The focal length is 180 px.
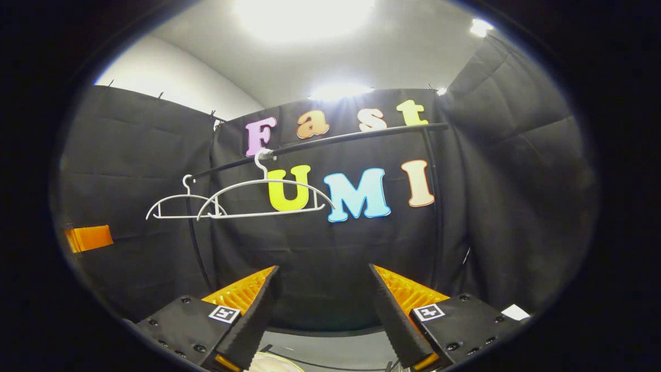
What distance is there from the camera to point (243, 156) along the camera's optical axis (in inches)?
44.74

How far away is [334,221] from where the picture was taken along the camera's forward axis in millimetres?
970

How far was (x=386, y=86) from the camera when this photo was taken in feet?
7.314

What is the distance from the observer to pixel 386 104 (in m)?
1.046

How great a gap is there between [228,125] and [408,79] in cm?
247.7

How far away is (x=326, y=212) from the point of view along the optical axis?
3.231 ft

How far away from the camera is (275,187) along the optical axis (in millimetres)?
1063

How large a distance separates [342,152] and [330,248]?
0.637m

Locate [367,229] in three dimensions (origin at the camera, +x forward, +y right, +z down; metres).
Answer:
(0.942, 0.210, 0.269)

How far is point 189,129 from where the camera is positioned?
90.5 cm

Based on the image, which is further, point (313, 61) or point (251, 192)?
point (313, 61)

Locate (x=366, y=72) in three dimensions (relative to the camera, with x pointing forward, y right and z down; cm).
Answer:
(196.0, 51.5, -180.1)

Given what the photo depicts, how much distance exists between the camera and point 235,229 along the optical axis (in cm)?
102.9

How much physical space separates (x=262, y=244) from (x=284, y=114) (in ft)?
3.320

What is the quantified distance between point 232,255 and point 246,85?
2641 millimetres

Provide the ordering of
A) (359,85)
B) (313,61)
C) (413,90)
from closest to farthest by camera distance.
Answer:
(413,90)
(313,61)
(359,85)

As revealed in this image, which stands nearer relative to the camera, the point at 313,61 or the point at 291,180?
the point at 291,180
